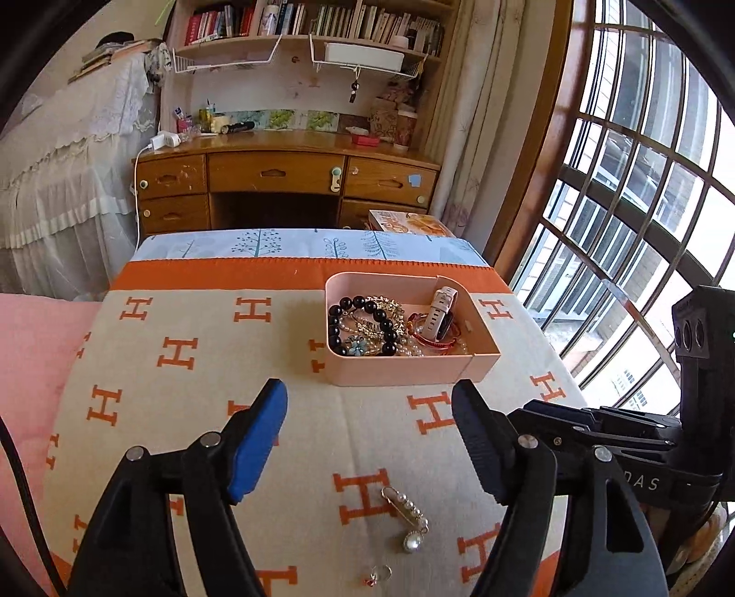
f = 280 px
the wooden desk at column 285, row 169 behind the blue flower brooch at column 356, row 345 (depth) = 557 mm
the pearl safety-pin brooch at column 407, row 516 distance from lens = 180 mm
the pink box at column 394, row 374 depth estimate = 264 mm
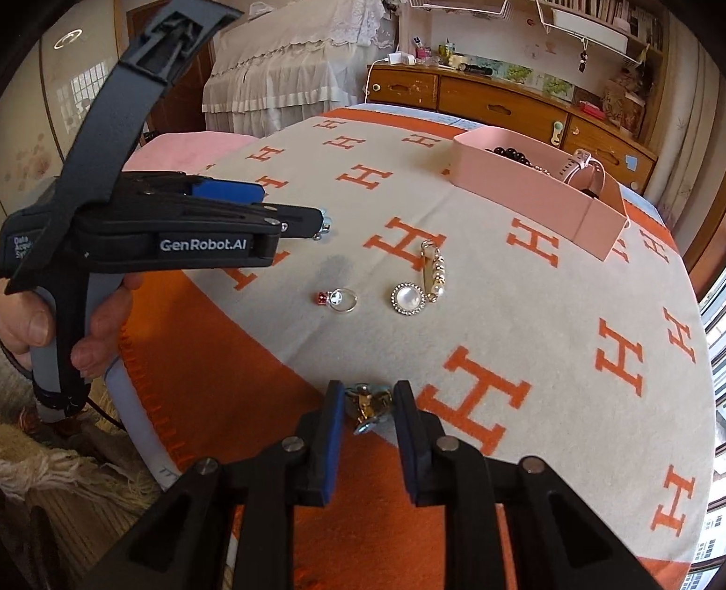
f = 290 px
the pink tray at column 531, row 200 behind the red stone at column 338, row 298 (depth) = 47 mm
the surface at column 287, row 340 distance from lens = 148 mm
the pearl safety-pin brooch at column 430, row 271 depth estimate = 176 mm
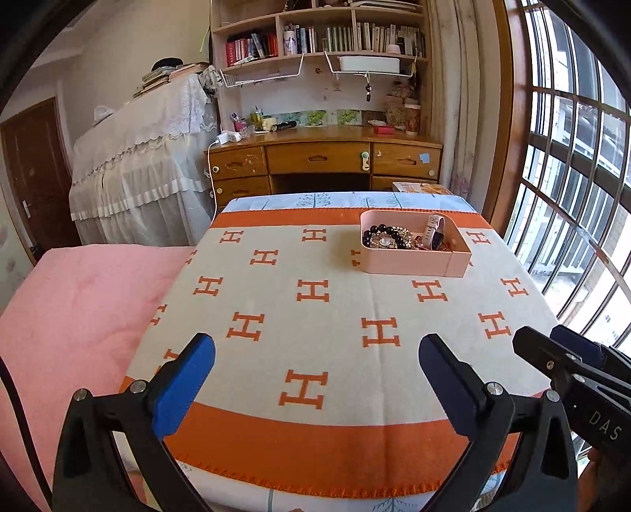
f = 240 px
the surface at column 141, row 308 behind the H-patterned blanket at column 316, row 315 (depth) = 193 mm
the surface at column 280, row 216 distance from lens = 535 mm
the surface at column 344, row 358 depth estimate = 260 mm
